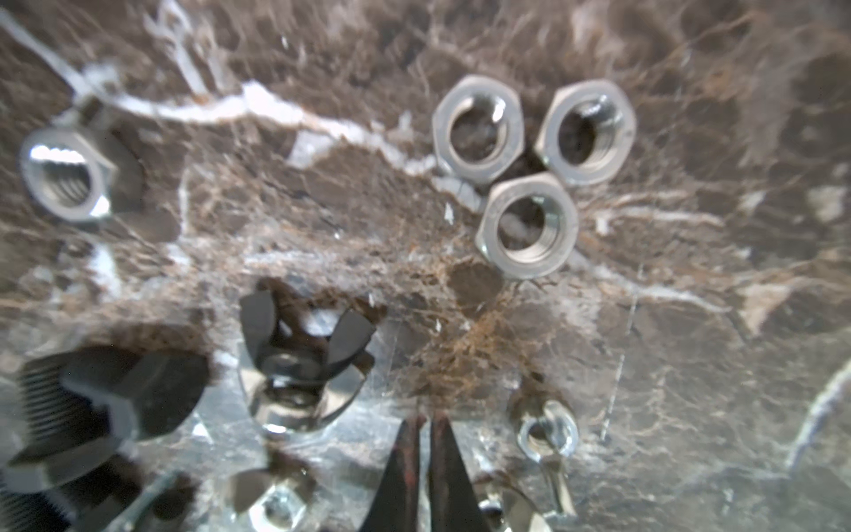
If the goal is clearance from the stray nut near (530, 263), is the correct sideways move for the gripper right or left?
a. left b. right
a. left
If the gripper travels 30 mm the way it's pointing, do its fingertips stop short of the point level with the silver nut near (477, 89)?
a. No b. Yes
a. No
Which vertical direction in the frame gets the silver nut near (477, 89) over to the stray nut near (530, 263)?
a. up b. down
b. down
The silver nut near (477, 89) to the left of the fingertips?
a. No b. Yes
a. No
